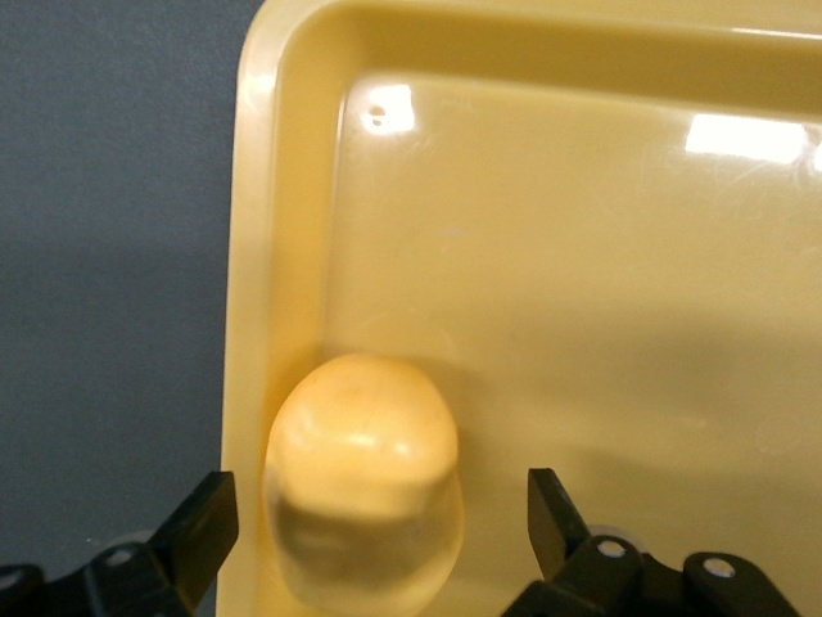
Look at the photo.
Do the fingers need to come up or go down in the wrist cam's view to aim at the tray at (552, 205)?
Up
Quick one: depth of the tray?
17.1 centimeters
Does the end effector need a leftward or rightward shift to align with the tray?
Right
